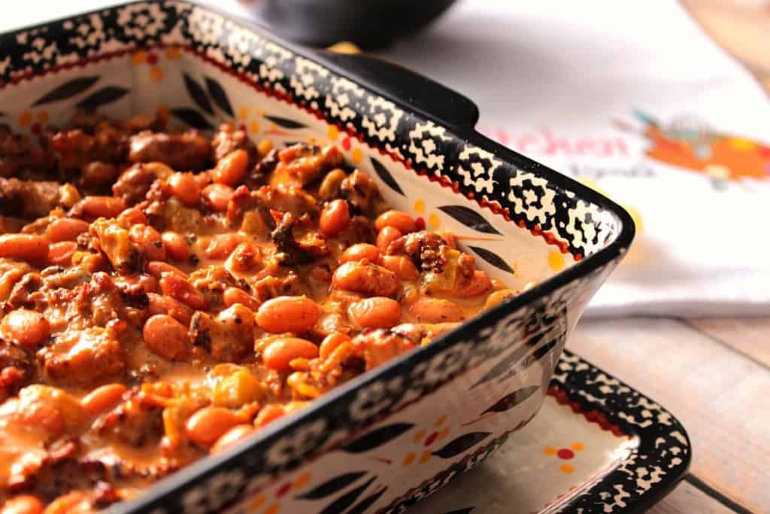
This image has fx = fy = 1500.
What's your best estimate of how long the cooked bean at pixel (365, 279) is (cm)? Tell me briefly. Maybe 1.7 centimeters.
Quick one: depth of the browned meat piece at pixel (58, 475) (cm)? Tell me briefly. Somewhere near 32.9 centimeters.
